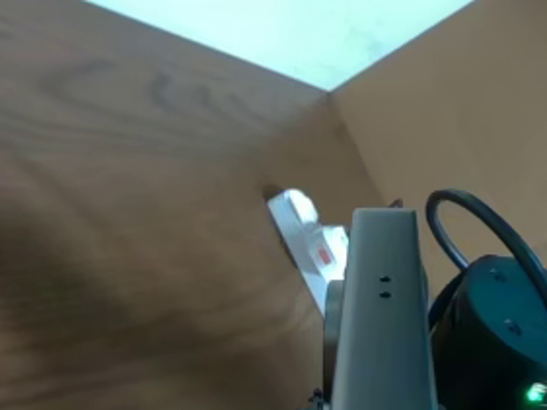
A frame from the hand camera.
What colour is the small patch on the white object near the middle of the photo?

red

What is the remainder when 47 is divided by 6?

5

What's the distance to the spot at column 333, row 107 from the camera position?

45 inches

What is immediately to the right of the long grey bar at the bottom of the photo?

a black rounded part with a cable

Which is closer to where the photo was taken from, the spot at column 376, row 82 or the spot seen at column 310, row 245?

The spot seen at column 310, row 245

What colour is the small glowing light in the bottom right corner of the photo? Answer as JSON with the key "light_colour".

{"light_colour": "green"}

